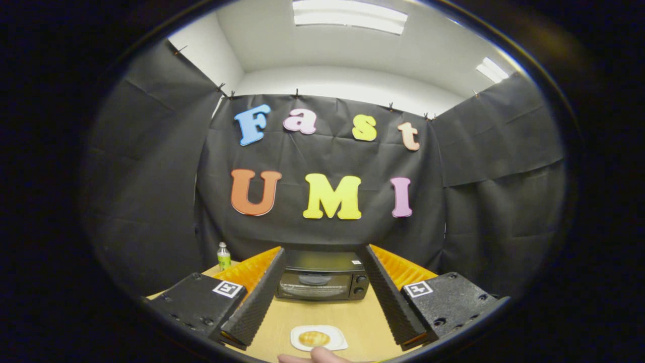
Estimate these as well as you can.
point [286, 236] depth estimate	83 cm
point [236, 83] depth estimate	126 cm
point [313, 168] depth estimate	98 cm
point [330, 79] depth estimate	134 cm
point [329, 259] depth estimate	59 cm
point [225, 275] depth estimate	8 cm
